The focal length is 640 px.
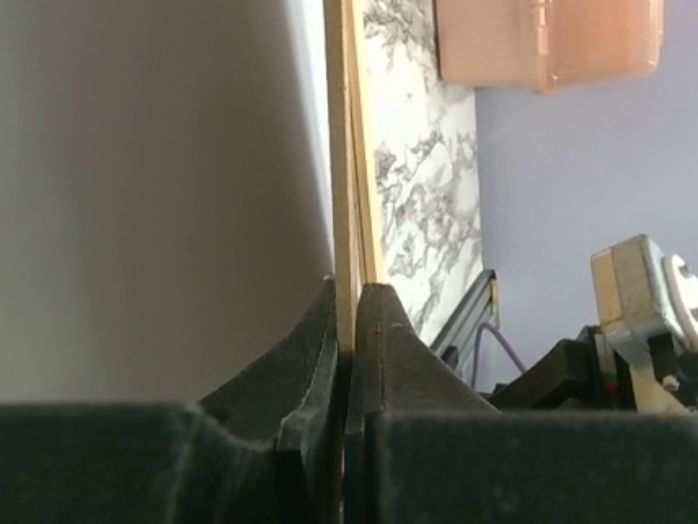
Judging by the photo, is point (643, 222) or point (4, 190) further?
point (643, 222)

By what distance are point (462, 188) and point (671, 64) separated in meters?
0.29

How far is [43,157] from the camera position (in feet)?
0.73

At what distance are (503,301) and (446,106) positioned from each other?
347mm

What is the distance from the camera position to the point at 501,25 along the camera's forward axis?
1.941ft

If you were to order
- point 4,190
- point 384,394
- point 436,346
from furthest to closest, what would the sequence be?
1. point 436,346
2. point 4,190
3. point 384,394

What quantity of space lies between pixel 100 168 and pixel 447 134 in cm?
50.6

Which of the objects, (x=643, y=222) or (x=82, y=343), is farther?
(x=643, y=222)

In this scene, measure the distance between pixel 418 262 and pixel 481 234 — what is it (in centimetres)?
29.9

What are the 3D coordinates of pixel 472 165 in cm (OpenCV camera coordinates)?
(15.7, -12.2, 79.8)

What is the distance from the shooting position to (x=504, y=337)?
0.94 meters

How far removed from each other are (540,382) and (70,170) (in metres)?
0.21

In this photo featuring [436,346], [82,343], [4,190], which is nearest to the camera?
[4,190]

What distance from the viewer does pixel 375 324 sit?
0.11 m

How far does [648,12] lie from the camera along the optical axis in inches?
21.40

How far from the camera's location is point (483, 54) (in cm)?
61.5

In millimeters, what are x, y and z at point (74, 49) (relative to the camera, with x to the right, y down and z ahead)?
(-98, -76, 229)

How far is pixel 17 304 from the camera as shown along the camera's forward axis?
21.7 cm

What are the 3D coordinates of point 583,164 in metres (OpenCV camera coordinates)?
(0.302, -0.126, 0.799)

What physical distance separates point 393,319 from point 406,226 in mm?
476

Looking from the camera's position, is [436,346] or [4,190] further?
[436,346]

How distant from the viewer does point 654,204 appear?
0.78m

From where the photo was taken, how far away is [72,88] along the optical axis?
23.0 cm
